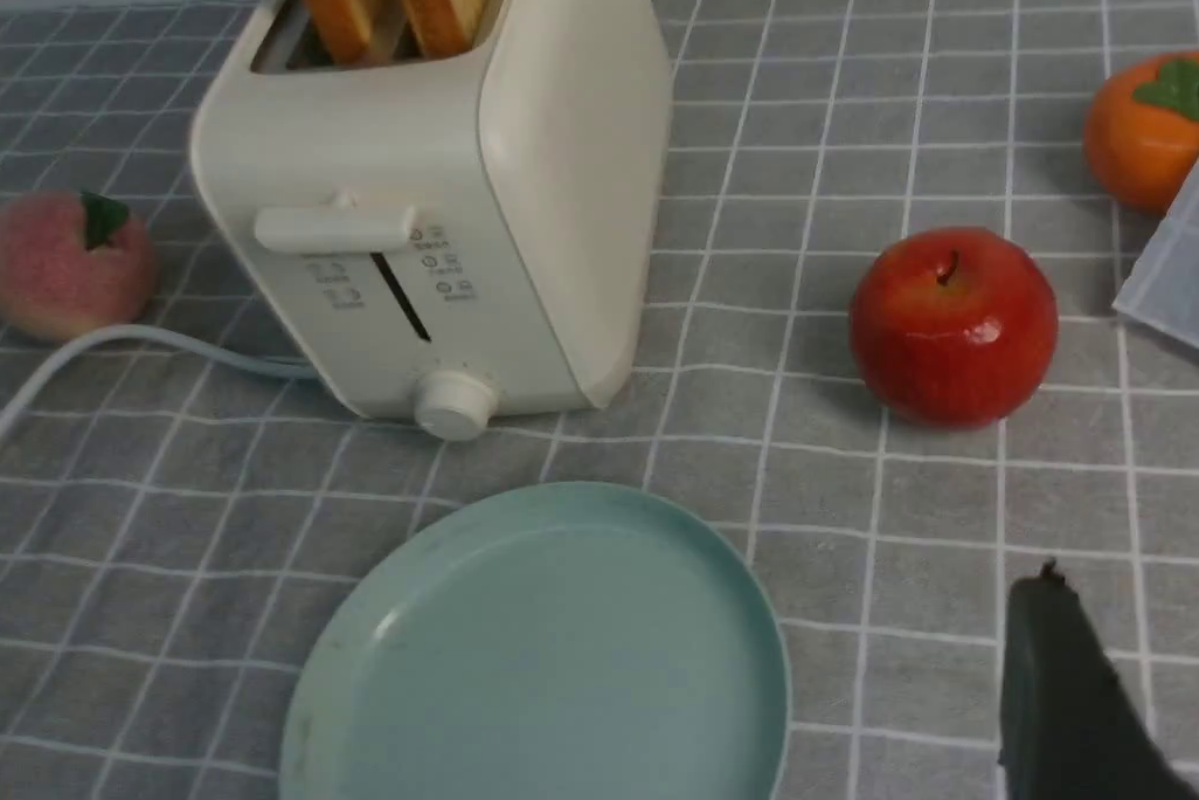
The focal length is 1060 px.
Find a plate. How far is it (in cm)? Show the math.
Position in the image: (545, 663)
Endpoints: (318, 641), (781, 641)
Apparent size = 781 − 318 = 463 px
Actual size ≈ 18.2 cm
Distance = focal length × actual size ÷ apparent size = 1060 × 18.2 ÷ 463 = 41.7 cm
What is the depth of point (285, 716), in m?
0.416
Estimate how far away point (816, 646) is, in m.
0.392
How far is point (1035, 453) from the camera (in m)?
0.425
